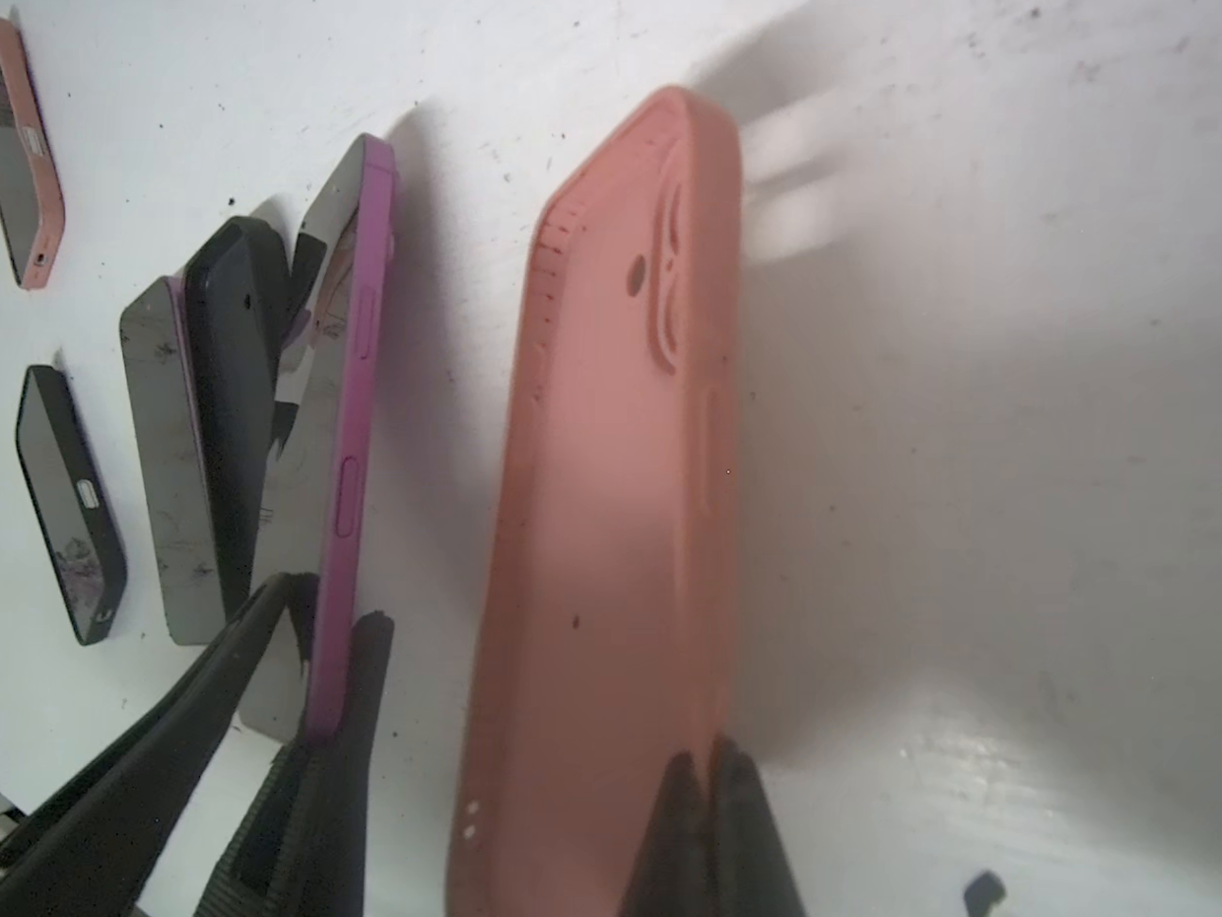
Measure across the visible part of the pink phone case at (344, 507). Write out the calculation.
Actual span ≈ 14.5 cm
Opposite edges: (321, 739), (382, 141)
Apparent span = √((382 − 321)² + (739 − 141)²) = 601 px
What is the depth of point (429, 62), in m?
0.186
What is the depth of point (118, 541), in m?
0.358
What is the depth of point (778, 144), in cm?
12.9
